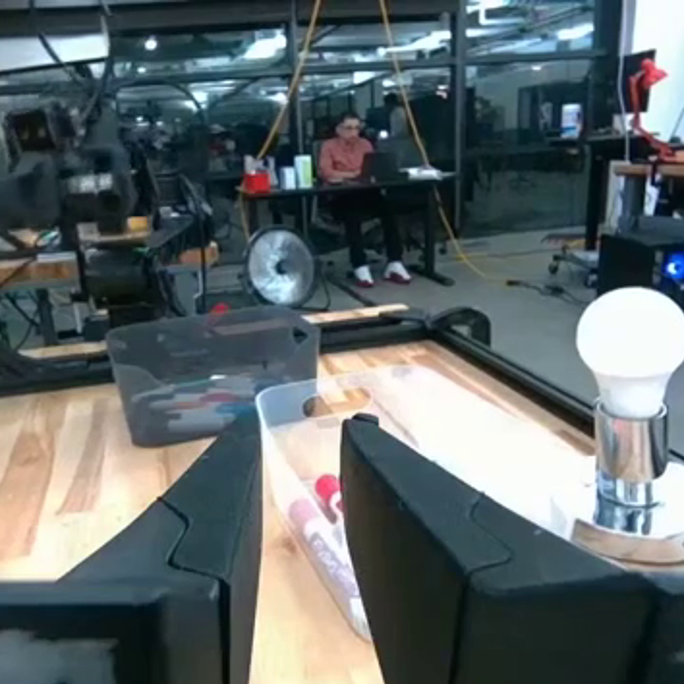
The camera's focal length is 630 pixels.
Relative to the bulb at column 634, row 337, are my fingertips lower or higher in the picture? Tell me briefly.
The fingertips are lower in the picture.

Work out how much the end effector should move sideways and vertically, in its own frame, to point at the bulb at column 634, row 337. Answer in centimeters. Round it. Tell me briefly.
It's 21 cm right and 7 cm down.

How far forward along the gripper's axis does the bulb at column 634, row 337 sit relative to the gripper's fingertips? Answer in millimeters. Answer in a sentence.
Along the gripper's pointing direction, the bulb at column 634, row 337 lies ahead of the fingertips by 238 mm.

